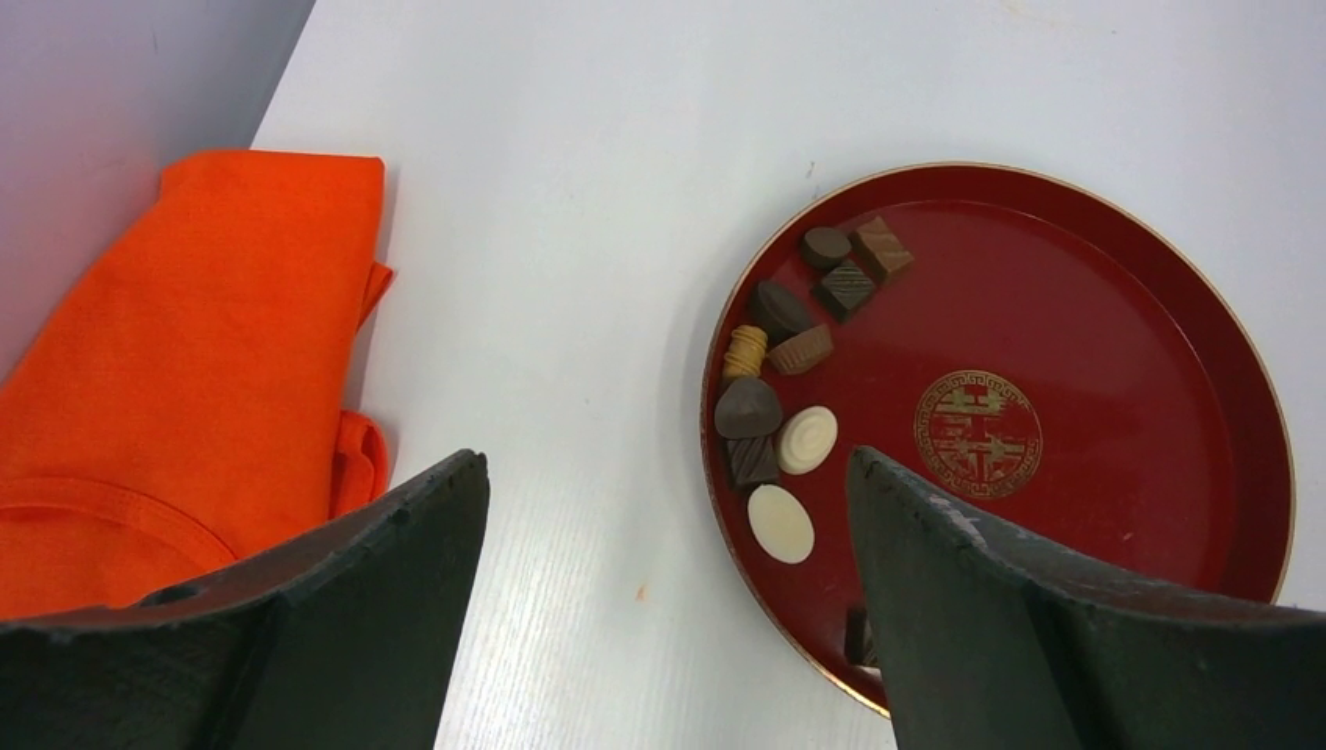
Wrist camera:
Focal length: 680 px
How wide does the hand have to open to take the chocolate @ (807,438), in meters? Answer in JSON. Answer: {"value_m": 0.039}
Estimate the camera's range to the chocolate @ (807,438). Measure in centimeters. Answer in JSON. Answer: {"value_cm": 34.4}
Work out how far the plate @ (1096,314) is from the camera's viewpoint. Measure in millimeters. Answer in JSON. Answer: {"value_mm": 383}
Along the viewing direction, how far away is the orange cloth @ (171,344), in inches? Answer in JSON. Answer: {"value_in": 13.3}
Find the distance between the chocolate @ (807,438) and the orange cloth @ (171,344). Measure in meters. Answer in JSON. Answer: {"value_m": 0.325}
